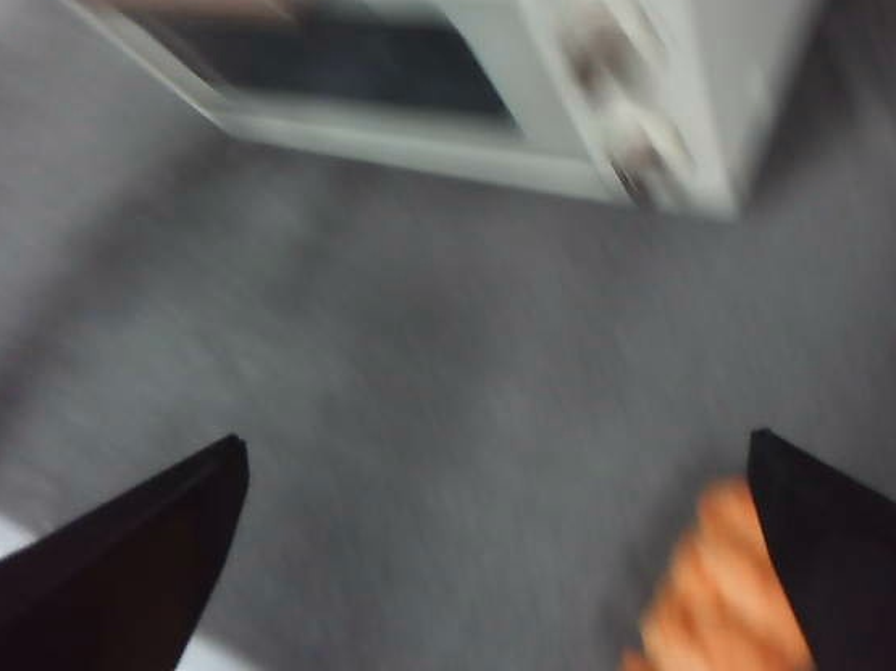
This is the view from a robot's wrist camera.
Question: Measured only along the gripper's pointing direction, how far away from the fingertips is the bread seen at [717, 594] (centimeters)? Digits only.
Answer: 9.7

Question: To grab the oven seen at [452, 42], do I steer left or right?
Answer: left

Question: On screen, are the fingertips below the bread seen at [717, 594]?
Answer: no

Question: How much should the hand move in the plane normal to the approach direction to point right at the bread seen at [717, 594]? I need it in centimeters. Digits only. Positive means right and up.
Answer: +7.7, -12.5

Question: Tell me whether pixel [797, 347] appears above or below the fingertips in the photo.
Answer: above

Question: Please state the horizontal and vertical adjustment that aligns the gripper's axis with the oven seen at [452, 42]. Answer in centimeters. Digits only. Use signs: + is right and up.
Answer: -1.9, +5.6

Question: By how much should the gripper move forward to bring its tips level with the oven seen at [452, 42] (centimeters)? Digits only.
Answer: 20.8

